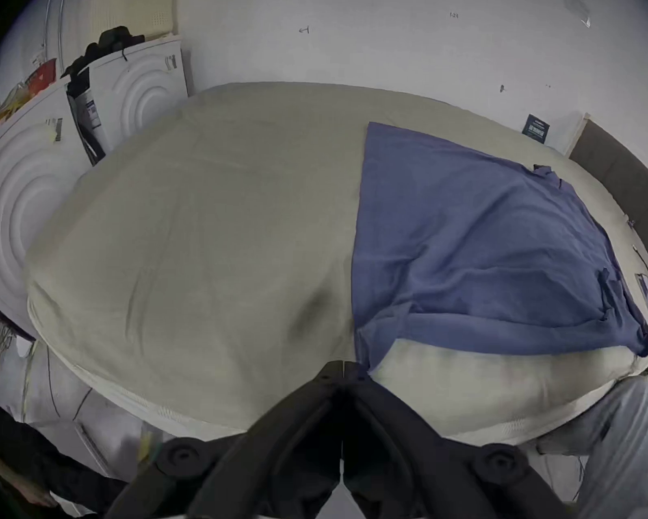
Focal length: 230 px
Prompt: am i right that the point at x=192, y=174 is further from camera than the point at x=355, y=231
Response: yes

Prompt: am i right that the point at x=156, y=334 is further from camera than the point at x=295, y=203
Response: no

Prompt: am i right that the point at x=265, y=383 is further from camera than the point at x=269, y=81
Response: no

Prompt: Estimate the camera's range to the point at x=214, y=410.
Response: Relative to the camera, the point at x=214, y=410 sits at a depth of 144 mm.

